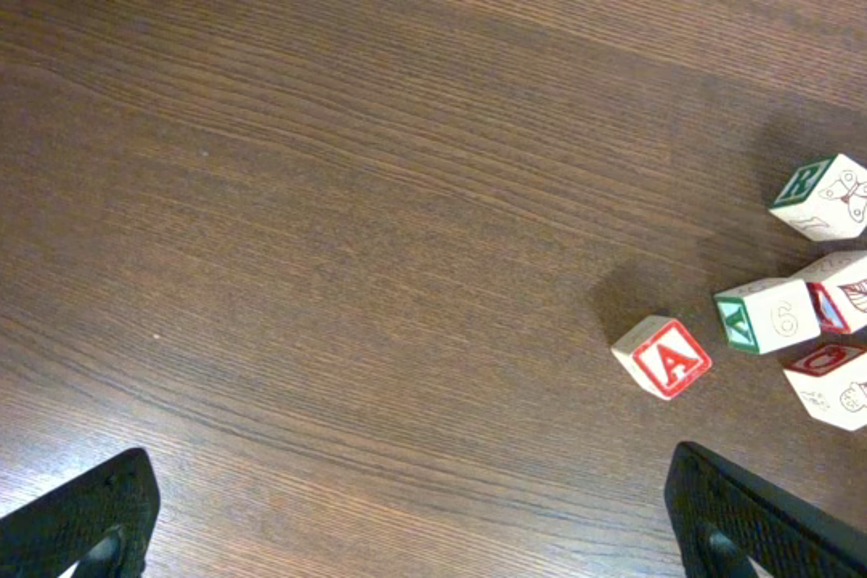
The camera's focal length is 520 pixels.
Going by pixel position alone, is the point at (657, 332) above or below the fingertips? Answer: above
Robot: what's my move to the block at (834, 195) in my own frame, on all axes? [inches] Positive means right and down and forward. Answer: (8.0, -0.2, 6.8)
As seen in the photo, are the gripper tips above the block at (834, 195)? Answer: no
